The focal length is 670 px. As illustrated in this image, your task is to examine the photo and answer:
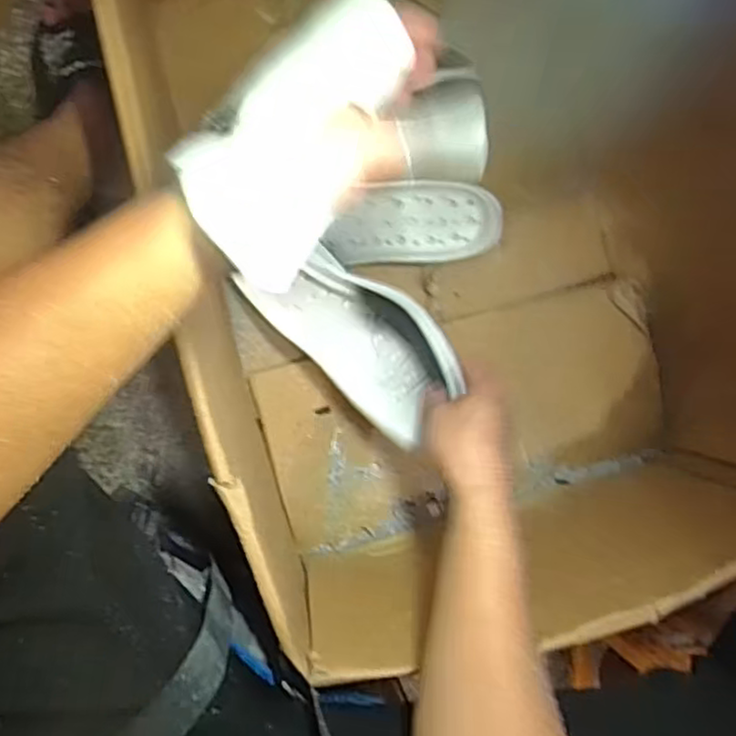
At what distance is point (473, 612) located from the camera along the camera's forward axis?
1.532ft

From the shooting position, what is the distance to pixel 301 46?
11.20 inches

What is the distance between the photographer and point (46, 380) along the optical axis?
0.25m

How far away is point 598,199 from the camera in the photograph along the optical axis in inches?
30.70

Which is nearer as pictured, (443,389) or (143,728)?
(143,728)

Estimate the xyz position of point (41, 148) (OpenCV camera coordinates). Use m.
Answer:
(-0.269, -0.181, 0.520)

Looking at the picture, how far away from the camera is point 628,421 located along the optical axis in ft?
2.63

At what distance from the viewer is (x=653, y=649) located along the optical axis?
82.7 centimetres

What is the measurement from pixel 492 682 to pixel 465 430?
0.17 m

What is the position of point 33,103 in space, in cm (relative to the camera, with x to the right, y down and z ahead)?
(-38.4, -30.3, 72.1)

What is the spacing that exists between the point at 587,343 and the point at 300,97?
1.917 ft

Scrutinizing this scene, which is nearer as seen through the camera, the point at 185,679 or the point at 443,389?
the point at 185,679

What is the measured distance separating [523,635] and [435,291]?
40.5cm

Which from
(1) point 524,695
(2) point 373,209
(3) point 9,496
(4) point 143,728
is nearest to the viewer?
(3) point 9,496

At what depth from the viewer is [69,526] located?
362 mm

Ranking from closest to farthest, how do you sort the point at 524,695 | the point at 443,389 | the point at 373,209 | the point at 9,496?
the point at 9,496
the point at 524,695
the point at 443,389
the point at 373,209

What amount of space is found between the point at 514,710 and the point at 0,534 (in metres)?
0.31

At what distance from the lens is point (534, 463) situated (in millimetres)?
808

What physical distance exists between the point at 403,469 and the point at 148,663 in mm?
442

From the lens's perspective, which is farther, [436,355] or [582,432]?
[582,432]

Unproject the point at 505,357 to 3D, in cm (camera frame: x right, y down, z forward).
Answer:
(15.4, -1.4, 78.8)

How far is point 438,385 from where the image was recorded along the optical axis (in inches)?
23.43

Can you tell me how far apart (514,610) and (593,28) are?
63.0cm
